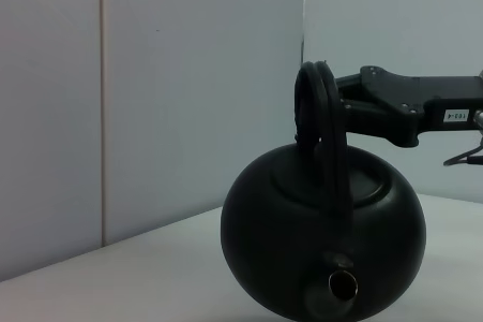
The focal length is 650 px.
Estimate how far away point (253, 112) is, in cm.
86.8
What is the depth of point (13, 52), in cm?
53.2
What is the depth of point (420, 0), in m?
0.883
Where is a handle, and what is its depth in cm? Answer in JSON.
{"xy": [319, 113], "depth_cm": 36.2}
